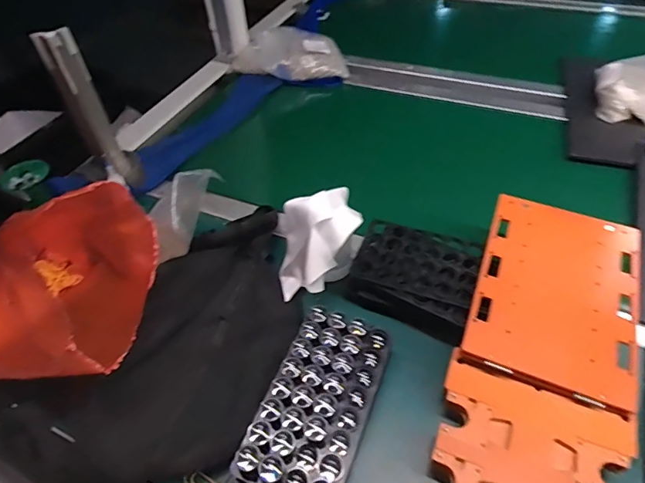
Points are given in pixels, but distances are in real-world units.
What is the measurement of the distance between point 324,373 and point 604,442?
0.863 feet

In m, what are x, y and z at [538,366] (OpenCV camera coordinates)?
(0.214, 0.125, 0.446)

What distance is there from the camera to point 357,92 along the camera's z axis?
0.969m

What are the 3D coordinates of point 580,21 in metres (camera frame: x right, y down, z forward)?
(0.677, -0.578, 1.179)

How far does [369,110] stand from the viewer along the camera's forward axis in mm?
990

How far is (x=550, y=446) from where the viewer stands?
41.1 centimetres

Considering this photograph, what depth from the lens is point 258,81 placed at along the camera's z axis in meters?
0.918

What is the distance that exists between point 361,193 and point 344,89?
0.261 metres

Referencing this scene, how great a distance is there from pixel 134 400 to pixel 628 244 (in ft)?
1.923

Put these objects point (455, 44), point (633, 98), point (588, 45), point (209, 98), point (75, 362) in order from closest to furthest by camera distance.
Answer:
point (75, 362) → point (633, 98) → point (209, 98) → point (588, 45) → point (455, 44)

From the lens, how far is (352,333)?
480mm

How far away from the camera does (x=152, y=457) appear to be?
0.443m

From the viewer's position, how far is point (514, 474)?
39.7 cm

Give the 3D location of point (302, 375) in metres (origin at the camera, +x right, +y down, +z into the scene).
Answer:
(-0.021, 0.136, 0.448)

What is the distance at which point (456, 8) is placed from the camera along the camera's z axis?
1.249m

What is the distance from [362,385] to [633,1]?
121.9 cm

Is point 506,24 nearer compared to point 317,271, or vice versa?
point 317,271

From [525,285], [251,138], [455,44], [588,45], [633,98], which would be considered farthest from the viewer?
[455,44]

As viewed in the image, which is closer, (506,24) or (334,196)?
(334,196)

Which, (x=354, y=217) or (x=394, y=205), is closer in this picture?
(x=354, y=217)

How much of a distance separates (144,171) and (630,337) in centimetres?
70.7

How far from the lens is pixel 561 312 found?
1.573 feet

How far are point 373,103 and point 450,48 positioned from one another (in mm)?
494
